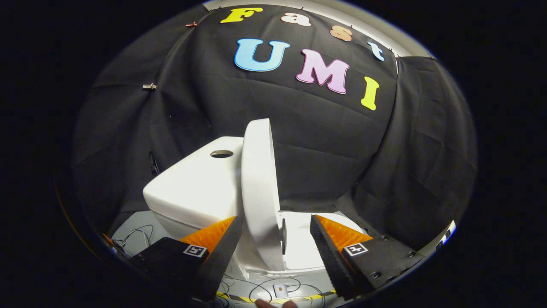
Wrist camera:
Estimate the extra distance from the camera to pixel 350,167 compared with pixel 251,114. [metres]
About 0.296 metres further away.
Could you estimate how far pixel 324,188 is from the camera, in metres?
1.106 metres, roughly.
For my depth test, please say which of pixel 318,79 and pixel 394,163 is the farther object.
Pixel 394,163 sits farther back.
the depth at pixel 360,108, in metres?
Pixel 360,108 sits about 0.844 metres away.
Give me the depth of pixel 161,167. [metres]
Looks like 0.781 metres.
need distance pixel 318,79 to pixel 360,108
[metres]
The distance is about 0.407 metres.
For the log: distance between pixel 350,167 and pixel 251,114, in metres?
About 0.890 metres.
